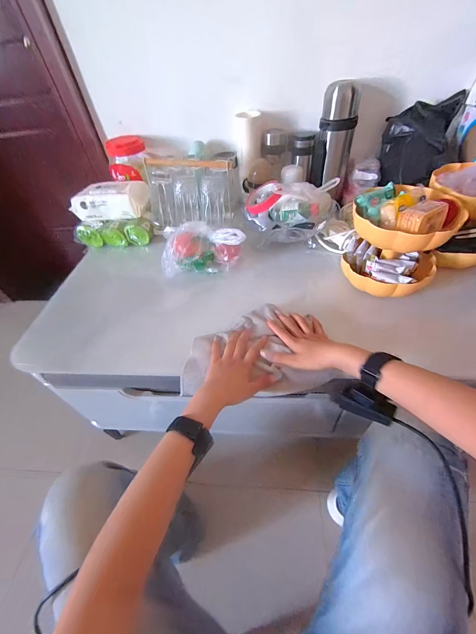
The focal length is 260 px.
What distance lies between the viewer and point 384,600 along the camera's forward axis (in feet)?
1.00

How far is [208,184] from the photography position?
0.68m

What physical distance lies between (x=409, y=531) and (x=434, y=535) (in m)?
0.03

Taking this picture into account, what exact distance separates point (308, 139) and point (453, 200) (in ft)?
1.44

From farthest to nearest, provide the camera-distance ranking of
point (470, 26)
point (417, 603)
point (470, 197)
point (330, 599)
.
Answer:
point (470, 26), point (470, 197), point (330, 599), point (417, 603)

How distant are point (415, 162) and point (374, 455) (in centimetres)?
73.0

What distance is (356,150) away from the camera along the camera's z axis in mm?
767

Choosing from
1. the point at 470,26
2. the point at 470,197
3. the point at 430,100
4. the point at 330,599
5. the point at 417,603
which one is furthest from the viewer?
the point at 430,100

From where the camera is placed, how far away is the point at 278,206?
1.961ft

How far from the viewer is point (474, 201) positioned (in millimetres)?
476

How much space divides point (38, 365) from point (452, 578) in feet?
2.48

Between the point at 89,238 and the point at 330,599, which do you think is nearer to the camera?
the point at 330,599

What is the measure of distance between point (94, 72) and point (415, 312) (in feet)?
3.35

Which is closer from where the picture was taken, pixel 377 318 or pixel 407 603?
pixel 407 603

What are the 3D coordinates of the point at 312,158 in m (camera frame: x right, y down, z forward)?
(0.220, -0.470, 0.774)

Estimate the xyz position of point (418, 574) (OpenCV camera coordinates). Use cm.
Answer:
(20.6, 29.4, 29.8)

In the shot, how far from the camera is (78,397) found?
2.355ft

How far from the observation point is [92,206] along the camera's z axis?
2.433 feet

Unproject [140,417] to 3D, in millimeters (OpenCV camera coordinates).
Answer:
(-317, 326, 847)

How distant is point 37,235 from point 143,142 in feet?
3.85

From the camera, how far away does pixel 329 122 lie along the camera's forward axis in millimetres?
690

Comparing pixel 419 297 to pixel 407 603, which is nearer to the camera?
pixel 407 603

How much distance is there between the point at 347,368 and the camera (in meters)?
0.38
